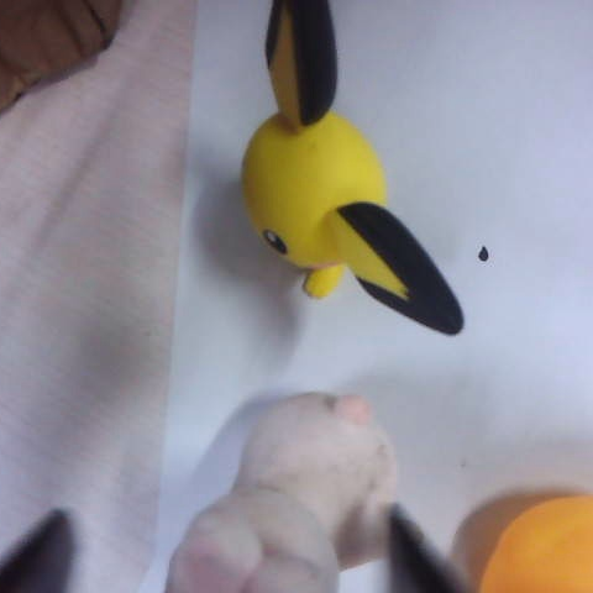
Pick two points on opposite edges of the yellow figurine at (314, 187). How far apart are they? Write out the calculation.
Actual size ≈ 2.8 cm
Edge pixels: (249, 216), (379, 160)
Size in pixels = √((379 - 249)² + (216 - 160)²) = 142 px
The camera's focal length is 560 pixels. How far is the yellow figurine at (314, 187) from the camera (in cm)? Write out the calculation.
Depth = focal length × actual size / size in pixels = 560 × 2.8 / 142 = 11.0 cm
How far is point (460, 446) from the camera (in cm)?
13.5
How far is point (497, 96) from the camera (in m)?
0.152
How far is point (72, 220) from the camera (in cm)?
16.1
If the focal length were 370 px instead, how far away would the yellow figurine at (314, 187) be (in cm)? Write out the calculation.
Depth = focal length × actual size / size in pixels = 370 × 2.8 / 142 = 7.3 cm
